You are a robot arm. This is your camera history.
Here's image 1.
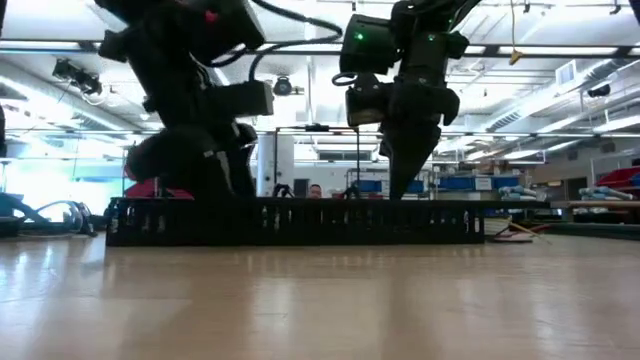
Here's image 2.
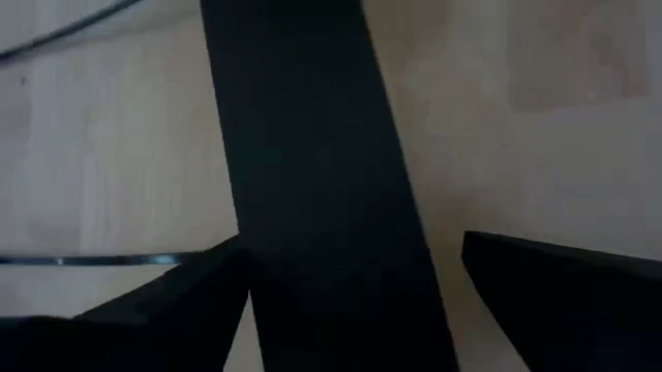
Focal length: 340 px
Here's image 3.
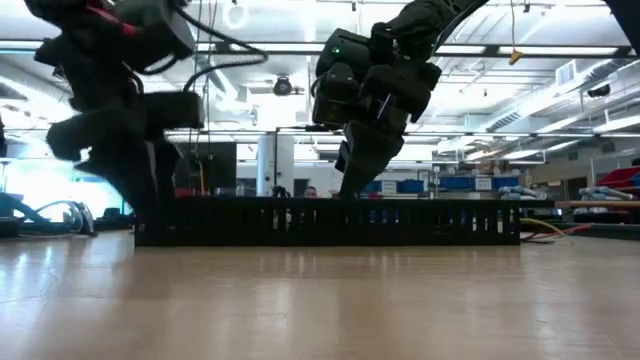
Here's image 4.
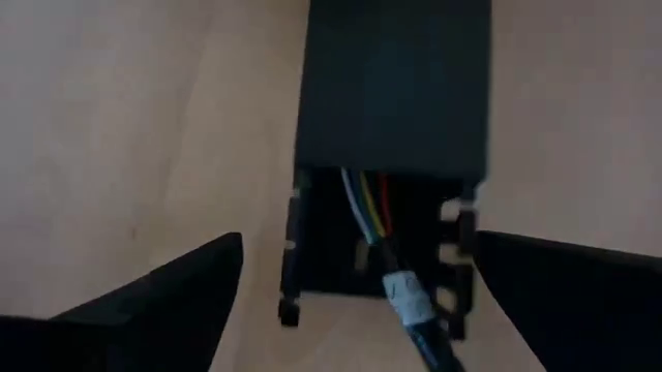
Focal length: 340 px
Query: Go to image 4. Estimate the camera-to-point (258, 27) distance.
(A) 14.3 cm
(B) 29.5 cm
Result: A
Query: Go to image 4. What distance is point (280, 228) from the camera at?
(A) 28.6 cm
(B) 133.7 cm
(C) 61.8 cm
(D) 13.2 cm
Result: D
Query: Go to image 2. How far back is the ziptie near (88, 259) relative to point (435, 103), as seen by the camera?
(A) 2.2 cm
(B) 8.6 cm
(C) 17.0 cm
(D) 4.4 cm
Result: D
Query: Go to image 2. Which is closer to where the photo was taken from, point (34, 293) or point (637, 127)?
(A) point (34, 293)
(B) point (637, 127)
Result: B
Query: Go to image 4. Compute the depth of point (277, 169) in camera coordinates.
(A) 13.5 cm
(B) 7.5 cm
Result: A
